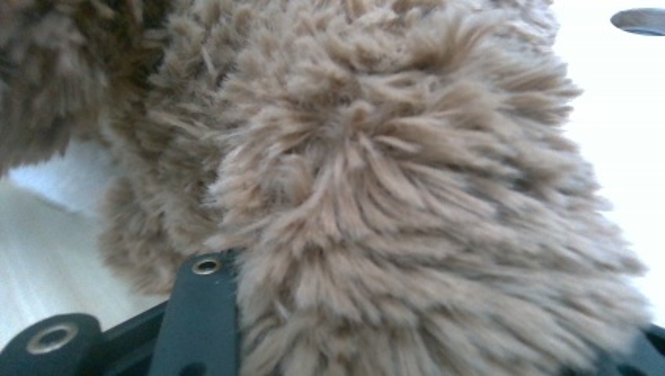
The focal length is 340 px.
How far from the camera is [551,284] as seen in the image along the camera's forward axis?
64 mm

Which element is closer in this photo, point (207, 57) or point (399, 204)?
point (399, 204)

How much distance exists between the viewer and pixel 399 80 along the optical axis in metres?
0.072

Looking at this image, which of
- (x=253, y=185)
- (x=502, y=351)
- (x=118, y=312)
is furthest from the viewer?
(x=118, y=312)

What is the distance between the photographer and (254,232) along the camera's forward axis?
0.257 ft

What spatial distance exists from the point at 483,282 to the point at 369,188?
0.094 feet

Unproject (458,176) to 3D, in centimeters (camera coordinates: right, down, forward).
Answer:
(2.5, -0.2, 6.8)

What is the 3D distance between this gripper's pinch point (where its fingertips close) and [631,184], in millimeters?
145

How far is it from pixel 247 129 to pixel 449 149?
4.8 cm

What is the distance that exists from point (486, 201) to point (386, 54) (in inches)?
1.47

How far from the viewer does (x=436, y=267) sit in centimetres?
6.8

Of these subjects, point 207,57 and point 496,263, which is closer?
point 496,263

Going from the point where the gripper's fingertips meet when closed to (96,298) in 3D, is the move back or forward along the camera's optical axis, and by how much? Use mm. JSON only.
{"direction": "forward", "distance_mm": 50}

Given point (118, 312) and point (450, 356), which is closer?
point (450, 356)

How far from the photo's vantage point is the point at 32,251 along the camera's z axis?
0.188m

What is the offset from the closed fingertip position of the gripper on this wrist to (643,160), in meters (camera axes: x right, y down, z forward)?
(0.149, -0.020, 0.059)

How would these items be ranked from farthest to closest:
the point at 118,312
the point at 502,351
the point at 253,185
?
the point at 118,312 > the point at 253,185 > the point at 502,351

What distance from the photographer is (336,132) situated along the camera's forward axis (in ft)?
0.246

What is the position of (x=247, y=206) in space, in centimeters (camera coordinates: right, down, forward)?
(-2.0, 0.4, 8.1)

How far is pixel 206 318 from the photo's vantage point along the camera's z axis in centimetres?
6.1

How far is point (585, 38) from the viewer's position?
0.830ft

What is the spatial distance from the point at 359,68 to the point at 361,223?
0.034 m

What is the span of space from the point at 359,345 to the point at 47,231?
0.712 feet

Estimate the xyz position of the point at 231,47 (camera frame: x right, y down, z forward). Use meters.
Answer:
(-0.027, -0.038, 0.091)

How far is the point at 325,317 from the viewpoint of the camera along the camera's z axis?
66mm

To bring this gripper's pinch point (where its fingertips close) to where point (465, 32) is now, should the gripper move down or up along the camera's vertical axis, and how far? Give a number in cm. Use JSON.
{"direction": "up", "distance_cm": 4.1}
